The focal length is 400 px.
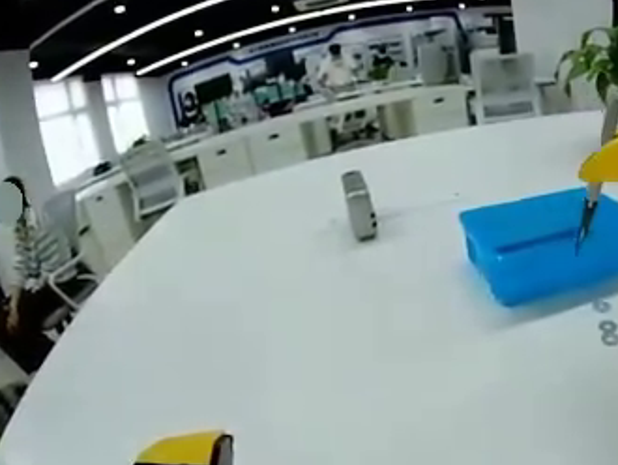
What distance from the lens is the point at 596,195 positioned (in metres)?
0.211

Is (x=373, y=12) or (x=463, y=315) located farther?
(x=373, y=12)

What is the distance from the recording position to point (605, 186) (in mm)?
469

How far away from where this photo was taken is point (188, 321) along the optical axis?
18.15 inches

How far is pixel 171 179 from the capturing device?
2.816 metres

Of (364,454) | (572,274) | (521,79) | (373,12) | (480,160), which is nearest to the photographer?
(364,454)

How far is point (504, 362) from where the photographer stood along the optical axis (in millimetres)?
251

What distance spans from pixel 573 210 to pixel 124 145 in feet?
20.272

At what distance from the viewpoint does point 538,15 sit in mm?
2688

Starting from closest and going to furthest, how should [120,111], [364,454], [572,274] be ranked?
[364,454] < [572,274] < [120,111]

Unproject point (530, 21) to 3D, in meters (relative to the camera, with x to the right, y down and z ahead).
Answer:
(1.845, -1.994, 2.823)

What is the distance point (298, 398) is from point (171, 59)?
238.93 inches

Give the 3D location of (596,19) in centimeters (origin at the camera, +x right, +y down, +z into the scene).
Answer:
(192.9, -164.4, 201.7)

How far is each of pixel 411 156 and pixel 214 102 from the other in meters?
4.893

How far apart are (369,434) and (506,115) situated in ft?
9.402

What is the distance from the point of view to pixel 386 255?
464mm

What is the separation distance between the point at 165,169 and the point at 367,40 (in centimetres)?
340.6

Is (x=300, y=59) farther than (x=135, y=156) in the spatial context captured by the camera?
Yes

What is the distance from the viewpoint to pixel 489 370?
0.825ft

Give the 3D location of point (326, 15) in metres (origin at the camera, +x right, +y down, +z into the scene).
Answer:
(0.037, -2.909, 4.840)

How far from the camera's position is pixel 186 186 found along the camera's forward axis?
303.8cm

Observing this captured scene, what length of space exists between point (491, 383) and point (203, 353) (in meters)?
0.282

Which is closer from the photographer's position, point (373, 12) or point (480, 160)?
point (480, 160)
